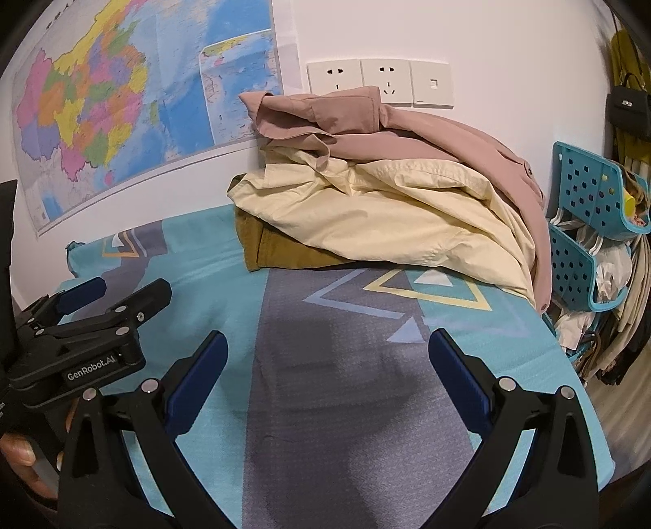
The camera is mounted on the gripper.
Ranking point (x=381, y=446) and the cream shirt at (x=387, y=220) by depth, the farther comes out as the cream shirt at (x=387, y=220).
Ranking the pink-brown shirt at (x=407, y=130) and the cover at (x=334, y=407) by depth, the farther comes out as the pink-brown shirt.
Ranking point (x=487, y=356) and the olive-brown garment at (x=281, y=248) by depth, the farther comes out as the olive-brown garment at (x=281, y=248).
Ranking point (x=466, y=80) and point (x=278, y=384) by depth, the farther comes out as point (x=466, y=80).
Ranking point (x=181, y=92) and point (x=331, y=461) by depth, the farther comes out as point (x=181, y=92).
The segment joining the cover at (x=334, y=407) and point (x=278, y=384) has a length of 5 cm.
